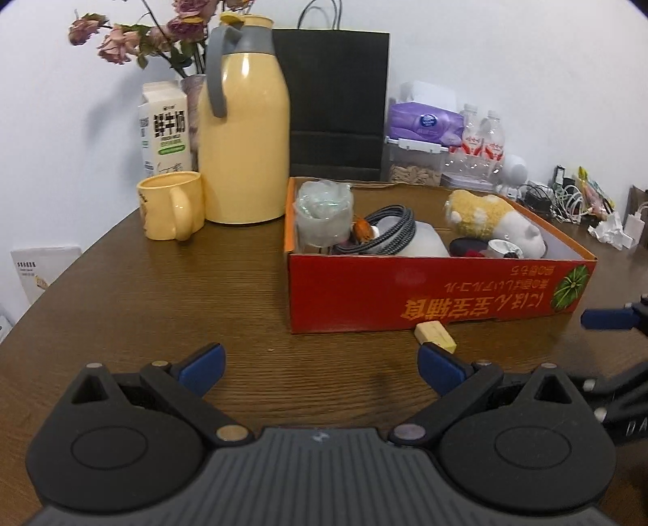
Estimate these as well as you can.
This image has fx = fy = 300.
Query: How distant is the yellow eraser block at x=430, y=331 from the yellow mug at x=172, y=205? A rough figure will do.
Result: 310 millimeters
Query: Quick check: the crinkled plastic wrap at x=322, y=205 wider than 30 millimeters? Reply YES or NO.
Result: YES
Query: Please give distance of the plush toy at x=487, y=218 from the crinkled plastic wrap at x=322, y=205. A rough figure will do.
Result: I'd say 205 millimeters.
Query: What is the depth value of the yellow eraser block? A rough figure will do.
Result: That's 222 millimeters.
